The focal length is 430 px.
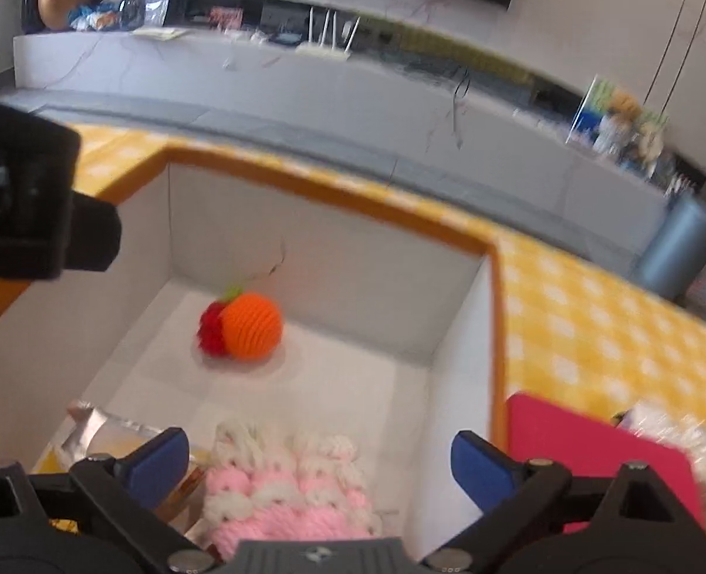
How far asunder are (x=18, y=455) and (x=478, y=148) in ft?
5.041

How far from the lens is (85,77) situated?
1525 millimetres

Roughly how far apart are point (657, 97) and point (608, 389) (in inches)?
65.36

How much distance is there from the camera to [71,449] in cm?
15.5

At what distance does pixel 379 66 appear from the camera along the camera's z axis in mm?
1418

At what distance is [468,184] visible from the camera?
1525 mm

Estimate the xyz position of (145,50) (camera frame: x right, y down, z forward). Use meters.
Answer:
(-0.791, -0.962, 1.428)

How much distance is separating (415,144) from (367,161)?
0.641ft

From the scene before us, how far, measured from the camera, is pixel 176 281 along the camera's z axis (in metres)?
0.302

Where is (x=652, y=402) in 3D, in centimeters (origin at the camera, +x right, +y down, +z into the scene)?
(29.3, 10.2, 34.4)

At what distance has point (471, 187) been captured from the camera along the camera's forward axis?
4.960 feet

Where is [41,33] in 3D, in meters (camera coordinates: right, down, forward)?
(-1.403, -1.246, 1.415)

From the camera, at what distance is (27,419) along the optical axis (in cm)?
17.1

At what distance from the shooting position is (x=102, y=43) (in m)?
1.417

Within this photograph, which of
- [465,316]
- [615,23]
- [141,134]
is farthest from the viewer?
[615,23]

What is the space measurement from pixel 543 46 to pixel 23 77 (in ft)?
7.618

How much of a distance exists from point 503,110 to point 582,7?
56.7 cm

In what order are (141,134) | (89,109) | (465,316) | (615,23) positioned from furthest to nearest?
(89,109), (615,23), (141,134), (465,316)

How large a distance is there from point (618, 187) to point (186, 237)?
1.593 m

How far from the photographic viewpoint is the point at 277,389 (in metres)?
0.258

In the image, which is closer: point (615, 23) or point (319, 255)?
point (319, 255)

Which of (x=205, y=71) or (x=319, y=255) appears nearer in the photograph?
(x=319, y=255)

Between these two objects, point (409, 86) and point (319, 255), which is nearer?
point (319, 255)
